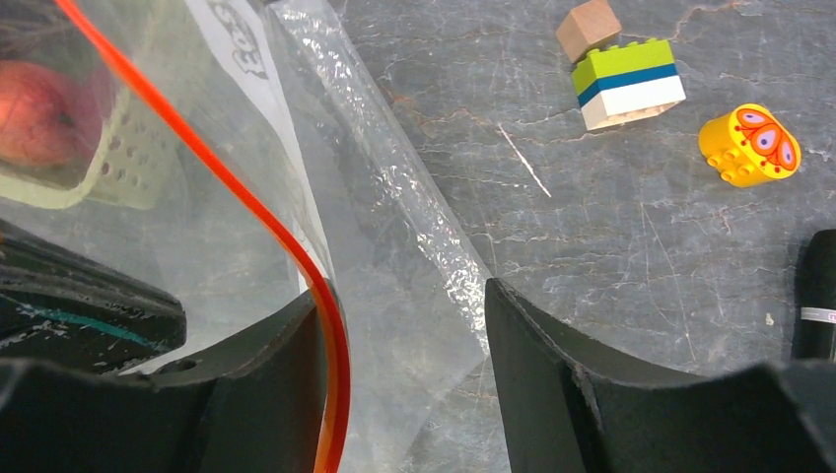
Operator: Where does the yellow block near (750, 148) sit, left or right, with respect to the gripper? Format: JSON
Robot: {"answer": "right"}
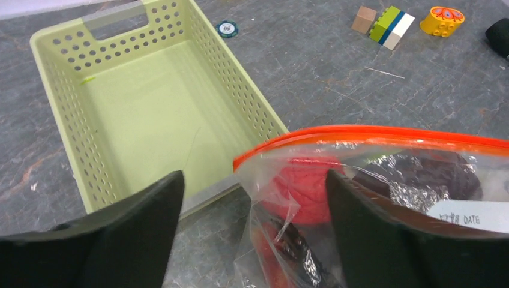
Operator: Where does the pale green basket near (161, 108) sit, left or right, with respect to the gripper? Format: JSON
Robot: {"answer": "left"}
